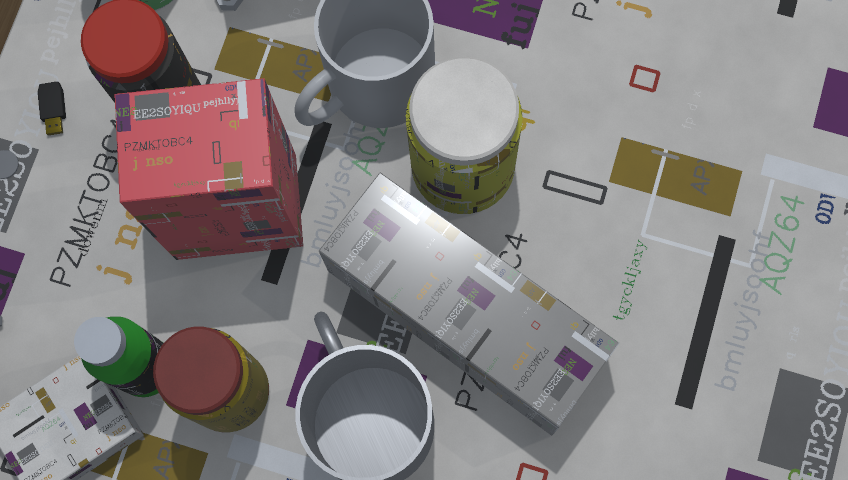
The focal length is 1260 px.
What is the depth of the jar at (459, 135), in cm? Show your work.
Physical size ≈ 7.4 cm
Edge pixels: (407, 135), (519, 135)
Size in pixels = 519 - 407 = 112 px
Depth = focal length × physical size / size in pixels = 1260 × 7.4 / 112 = 83.2 cm
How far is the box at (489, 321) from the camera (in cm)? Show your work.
Physical size ≈ 20.2 cm
Edge pixels: (344, 217), (585, 389)
Size in pixels = √((585 - 344)² + (389 - 217)²) = 296 px
Depth = focal length × physical size / size in pixels = 1260 × 20.2 / 296 = 86.0 cm
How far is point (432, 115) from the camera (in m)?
0.82
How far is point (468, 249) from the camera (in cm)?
86.4
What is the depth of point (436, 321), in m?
0.85
